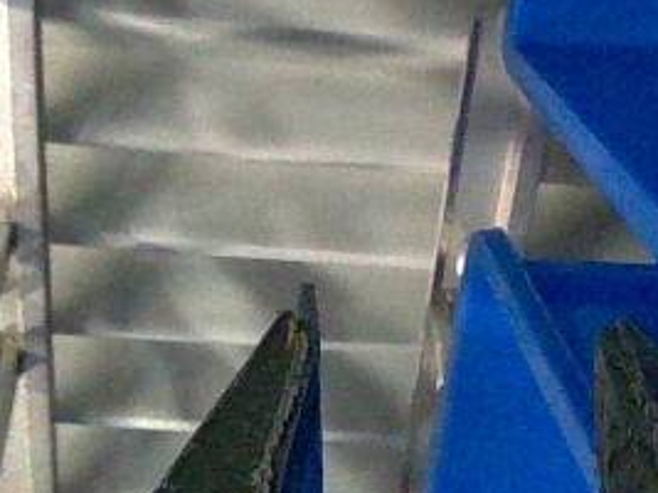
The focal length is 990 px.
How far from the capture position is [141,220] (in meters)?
1.117

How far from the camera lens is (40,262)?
1090 millimetres

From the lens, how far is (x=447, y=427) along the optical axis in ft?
2.116

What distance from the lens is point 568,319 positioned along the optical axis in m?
0.496

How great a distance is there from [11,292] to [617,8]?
80.9 centimetres

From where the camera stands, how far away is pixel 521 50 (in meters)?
0.468

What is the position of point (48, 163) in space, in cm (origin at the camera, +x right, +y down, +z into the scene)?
(-30.2, -9.2, 107.7)

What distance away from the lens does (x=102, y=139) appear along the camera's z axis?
42.04 inches

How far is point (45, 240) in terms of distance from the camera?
1095mm

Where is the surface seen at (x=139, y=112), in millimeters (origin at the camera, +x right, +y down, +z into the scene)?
(-202, -146, 1057)

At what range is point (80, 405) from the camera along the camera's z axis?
4.014 feet

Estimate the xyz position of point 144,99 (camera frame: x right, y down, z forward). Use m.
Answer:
(-0.196, -0.158, 1.051)

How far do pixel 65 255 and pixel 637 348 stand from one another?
109.1 centimetres

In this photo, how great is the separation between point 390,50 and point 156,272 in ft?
1.217

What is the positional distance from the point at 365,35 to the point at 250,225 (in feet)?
0.844

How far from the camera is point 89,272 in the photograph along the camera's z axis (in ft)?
3.747
